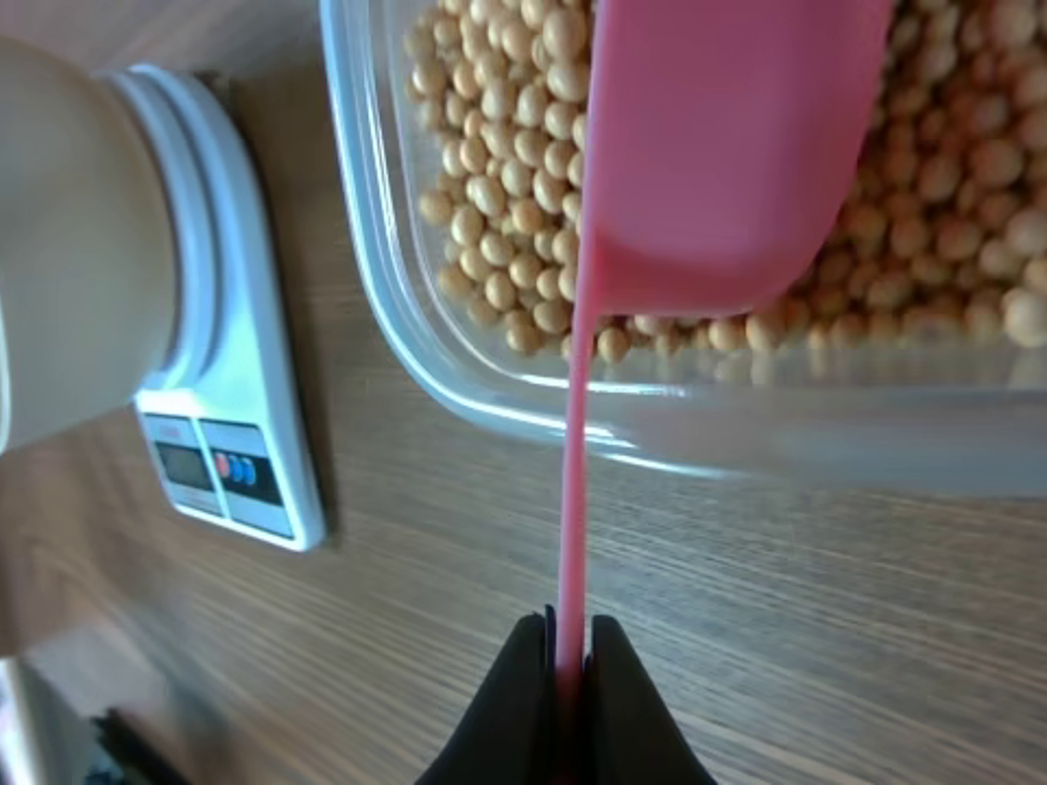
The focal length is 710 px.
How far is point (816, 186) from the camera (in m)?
0.10
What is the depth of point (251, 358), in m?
0.29
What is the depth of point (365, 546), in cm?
30.4
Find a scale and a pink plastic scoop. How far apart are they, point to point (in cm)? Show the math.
Scale: at (217, 402), depth: about 32.1 cm
Pink plastic scoop: at (736, 83), depth: about 9.8 cm
Gap in the image plane: about 19.0 cm
Depth gap = 32.1 - 9.8 = 22.3 cm
Distance = sqrt(gap in the image plane^2 + depth gap^2) = sqrt(19.0^2 + 22.3^2) = 29.3 cm
